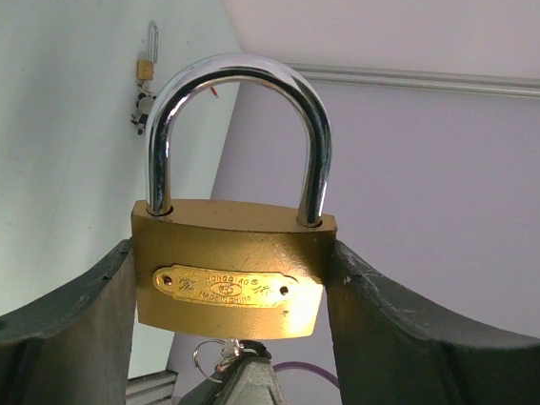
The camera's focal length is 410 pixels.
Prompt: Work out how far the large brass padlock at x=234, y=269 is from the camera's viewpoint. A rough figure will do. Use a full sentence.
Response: The camera is separated from the large brass padlock at x=234, y=269 by 13 centimetres.

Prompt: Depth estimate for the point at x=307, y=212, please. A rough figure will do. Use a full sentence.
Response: The camera sees the point at x=307, y=212 at a depth of 13 centimetres.

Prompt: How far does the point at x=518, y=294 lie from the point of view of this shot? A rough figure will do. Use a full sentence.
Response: The distance between the lens and the point at x=518, y=294 is 79 centimetres.

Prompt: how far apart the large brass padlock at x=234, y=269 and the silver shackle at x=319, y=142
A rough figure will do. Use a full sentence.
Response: The direct distance between the large brass padlock at x=234, y=269 and the silver shackle at x=319, y=142 works out to 5 centimetres.

